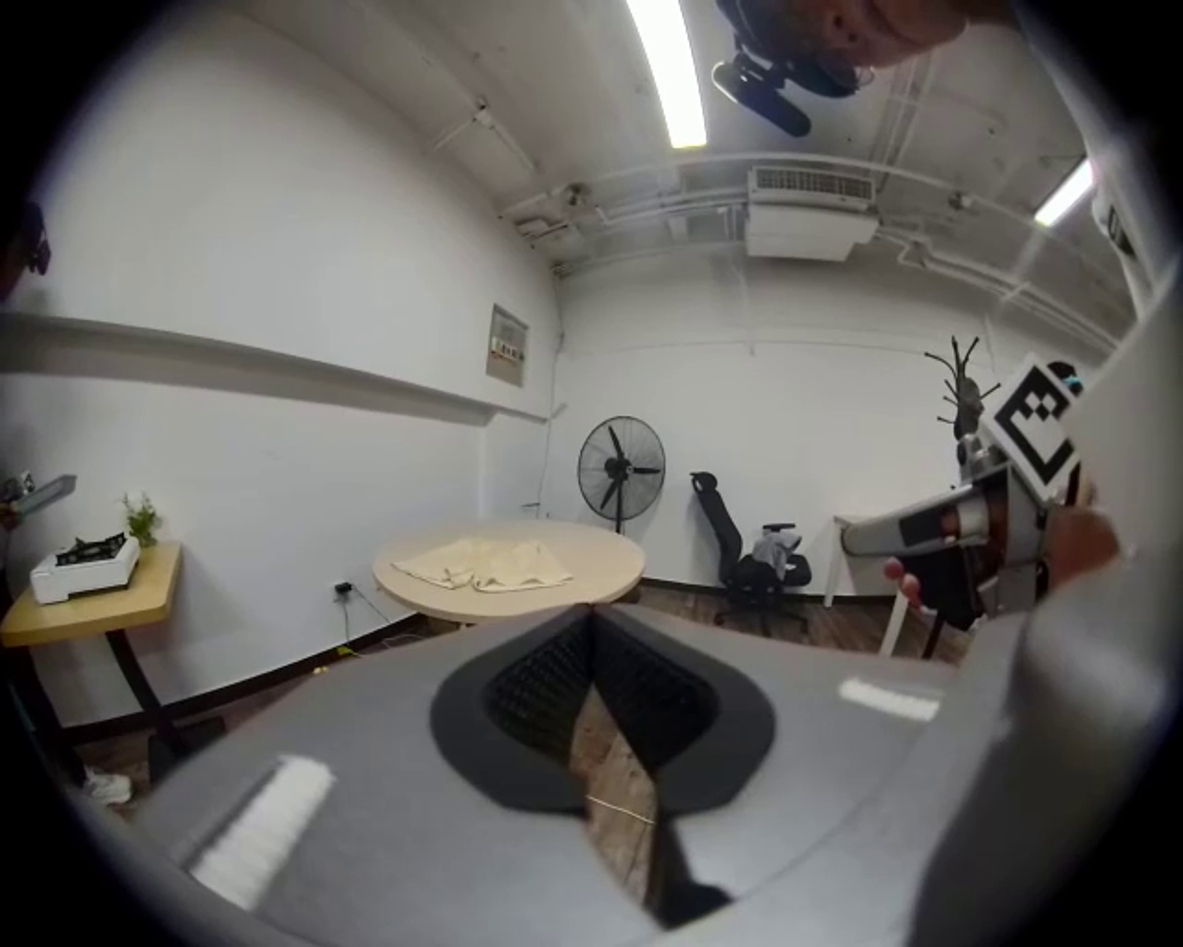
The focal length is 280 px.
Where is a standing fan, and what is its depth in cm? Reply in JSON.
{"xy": [623, 474], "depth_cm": 195.4}
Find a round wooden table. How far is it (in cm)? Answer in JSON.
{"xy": [610, 555], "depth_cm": 94.9}
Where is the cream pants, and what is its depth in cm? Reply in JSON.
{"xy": [485, 561], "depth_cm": 80.9}
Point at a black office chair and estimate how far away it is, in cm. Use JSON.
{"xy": [719, 526], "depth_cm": 166.6}
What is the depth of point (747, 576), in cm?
146.3
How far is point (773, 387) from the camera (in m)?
1.883
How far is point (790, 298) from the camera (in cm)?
179.4
